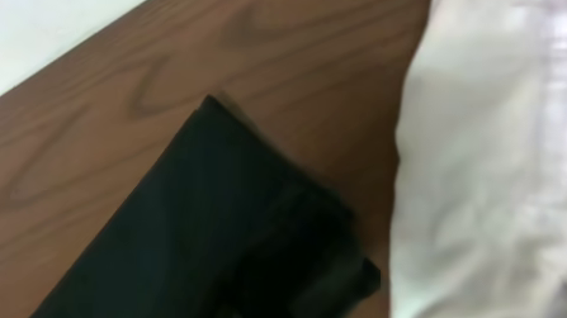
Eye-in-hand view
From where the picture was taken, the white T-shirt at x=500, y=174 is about 0.175 m away.
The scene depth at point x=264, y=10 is 0.287 m.
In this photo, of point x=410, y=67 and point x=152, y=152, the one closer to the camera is point x=410, y=67.
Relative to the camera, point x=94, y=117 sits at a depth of 0.307 m.
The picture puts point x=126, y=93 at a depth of 0.304 m.
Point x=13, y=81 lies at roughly 0.346 m from the camera.
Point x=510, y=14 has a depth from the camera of 0.204 m.
